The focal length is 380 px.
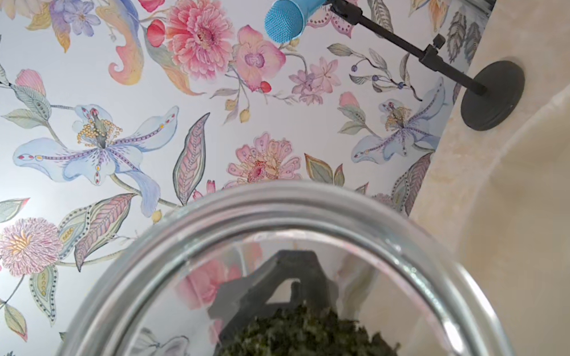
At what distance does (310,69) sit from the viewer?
734mm

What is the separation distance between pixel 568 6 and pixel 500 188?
21.41 inches

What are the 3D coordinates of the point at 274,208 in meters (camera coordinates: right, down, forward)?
(-0.002, 0.006, 0.077)

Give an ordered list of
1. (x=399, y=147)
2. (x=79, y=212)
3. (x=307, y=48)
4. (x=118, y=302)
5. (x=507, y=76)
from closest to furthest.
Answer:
1. (x=118, y=302)
2. (x=507, y=76)
3. (x=79, y=212)
4. (x=307, y=48)
5. (x=399, y=147)

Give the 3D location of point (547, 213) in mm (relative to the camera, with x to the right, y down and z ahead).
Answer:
(133, 17, 194)

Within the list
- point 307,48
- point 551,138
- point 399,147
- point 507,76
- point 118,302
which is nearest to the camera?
point 118,302

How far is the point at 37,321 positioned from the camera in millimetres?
666

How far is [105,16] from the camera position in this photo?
0.64 meters

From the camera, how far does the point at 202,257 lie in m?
0.08

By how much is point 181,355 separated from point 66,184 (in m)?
0.67

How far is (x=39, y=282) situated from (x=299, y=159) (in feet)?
1.66

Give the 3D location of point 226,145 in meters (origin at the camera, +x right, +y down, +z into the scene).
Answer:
(-0.108, -0.057, 0.712)

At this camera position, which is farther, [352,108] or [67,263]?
[352,108]

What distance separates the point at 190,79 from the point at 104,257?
332 millimetres

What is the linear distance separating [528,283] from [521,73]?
495 mm

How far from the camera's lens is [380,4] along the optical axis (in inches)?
29.50

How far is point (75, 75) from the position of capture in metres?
0.64

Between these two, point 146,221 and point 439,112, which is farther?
point 439,112

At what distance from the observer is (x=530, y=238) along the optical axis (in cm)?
20.1

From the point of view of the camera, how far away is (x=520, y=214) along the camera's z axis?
197 millimetres

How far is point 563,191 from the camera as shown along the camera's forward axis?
0.19 m

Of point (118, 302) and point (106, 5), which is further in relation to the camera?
point (106, 5)

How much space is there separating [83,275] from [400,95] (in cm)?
68.4
